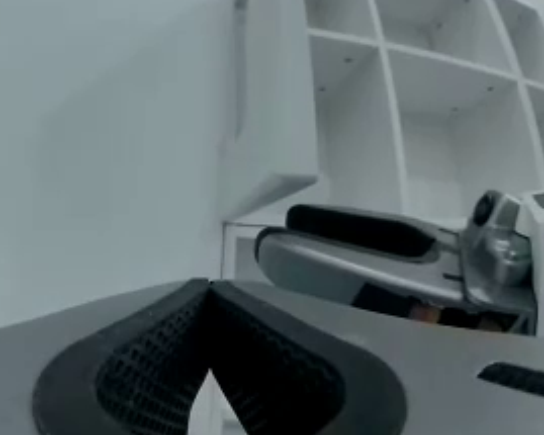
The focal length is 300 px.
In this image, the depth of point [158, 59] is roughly 593 mm.
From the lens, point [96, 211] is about 556 mm away.
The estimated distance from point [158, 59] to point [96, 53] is 157 mm.
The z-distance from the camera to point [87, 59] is 549 mm.
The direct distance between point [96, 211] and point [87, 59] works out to 360 mm.
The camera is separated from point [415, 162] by 778 mm.
